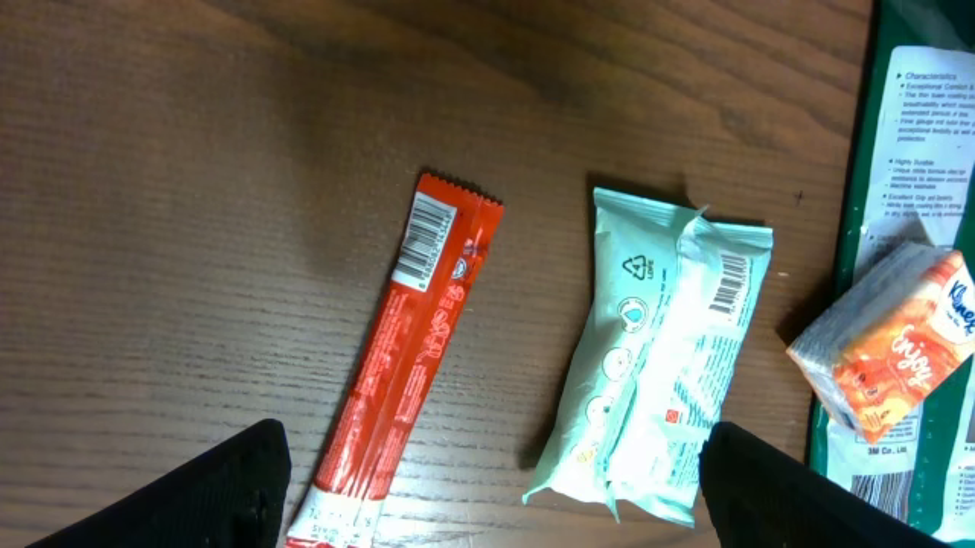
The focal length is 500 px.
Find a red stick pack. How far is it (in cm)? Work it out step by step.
Pixel: (454, 218)
Endpoints: (363, 362), (429, 386)
Apparent size = √((429 − 363)² + (386 − 362)²) = 70 px
Actual size ≈ 2.7 cm
Depth = focal length × actual size ÷ apparent size = 500 × 2.7 ÷ 70 = 19.3 cm
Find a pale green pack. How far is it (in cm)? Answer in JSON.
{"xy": [681, 265], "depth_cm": 18.4}
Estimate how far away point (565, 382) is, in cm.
20.0
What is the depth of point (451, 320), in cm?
18.7
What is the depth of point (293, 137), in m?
0.171
